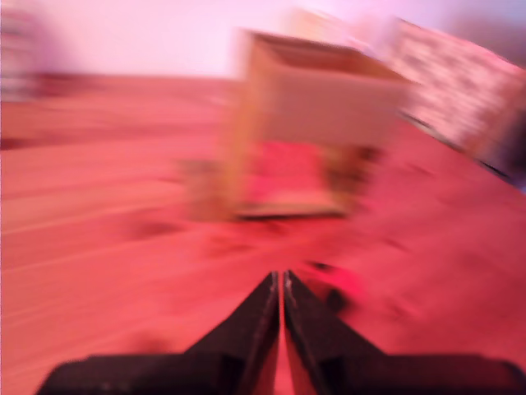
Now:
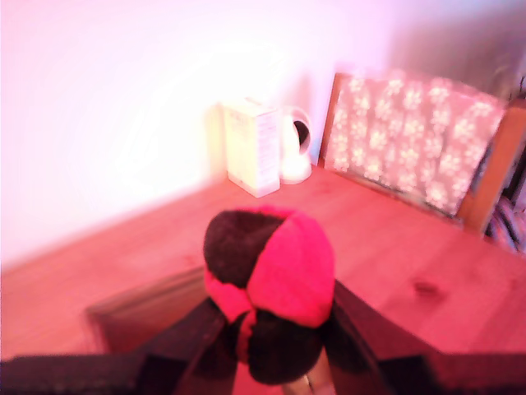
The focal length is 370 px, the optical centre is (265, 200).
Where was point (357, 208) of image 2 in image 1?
hidden
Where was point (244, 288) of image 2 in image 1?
moved
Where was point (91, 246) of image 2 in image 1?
[179, 81]
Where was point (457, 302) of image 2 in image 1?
[445, 184]
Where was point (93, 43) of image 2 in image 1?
out of view
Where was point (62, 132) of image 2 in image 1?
out of view
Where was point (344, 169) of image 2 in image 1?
hidden
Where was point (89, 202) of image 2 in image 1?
[187, 46]
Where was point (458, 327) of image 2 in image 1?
[441, 194]
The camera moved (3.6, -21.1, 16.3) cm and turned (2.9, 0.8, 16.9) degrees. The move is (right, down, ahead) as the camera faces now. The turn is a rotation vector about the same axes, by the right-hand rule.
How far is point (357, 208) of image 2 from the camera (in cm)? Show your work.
Same point in image 1: hidden, so can't triangulate
Depth ≈ 66.4 cm
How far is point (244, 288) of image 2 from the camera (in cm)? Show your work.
Same point in image 1: it moved, so can't triangulate
Depth ≈ 9.3 cm
